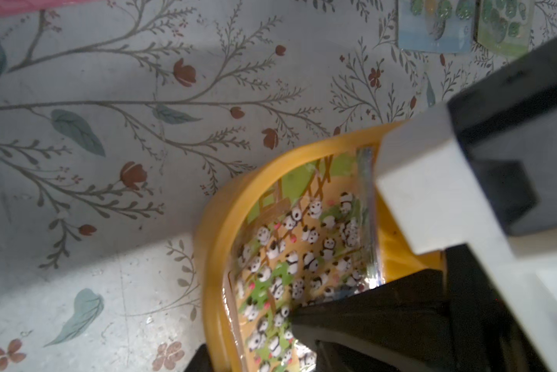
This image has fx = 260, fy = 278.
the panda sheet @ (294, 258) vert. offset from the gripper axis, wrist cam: Up by 2 mm
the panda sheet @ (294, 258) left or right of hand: Right
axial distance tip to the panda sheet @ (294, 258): 53 mm
